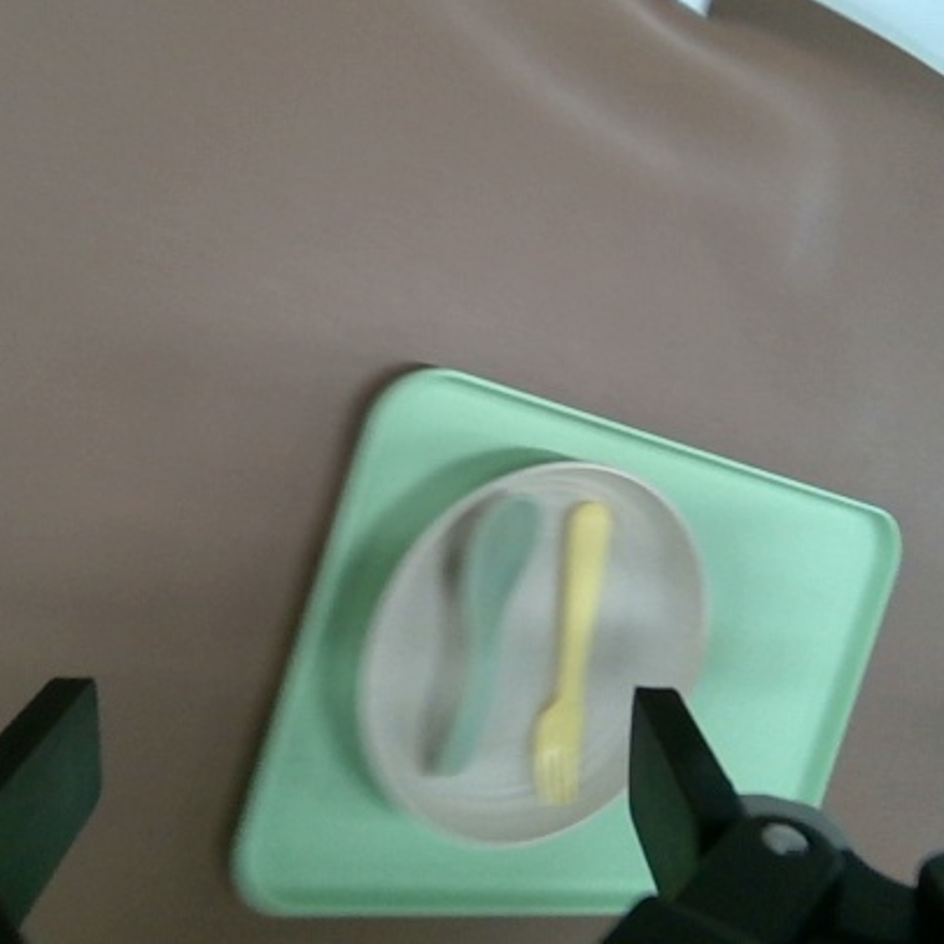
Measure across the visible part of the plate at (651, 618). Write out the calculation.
Actual size ≈ 19.4 cm
Edges: (417, 815), (641, 483)
Apparent size = √((641 - 417)² + (815 - 483)²) = 400 px
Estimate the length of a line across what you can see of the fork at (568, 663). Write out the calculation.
Actual size ≈ 15.7 cm
Edges: (551, 803), (589, 503)
Apparent size = √((589 - 551)² + (803 - 503)²) = 302 px
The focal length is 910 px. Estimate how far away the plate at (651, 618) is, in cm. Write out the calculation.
Distance = focal length × actual size / apparent size = 910 × 19.4 / 400 = 44.1 cm
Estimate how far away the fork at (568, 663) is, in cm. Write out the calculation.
Distance = focal length × actual size / apparent size = 910 × 15.7 / 302 = 47.3 cm
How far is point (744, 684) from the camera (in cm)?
52.7
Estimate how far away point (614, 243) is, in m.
0.45
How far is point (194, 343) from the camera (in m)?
0.37
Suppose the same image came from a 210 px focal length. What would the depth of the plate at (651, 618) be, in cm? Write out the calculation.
Distance = focal length × actual size / apparent size = 210 × 19.4 / 400 = 10.2 cm
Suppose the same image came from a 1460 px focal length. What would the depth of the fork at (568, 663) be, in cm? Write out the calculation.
Distance = focal length × actual size / apparent size = 1460 × 15.7 / 302 = 75.9 cm
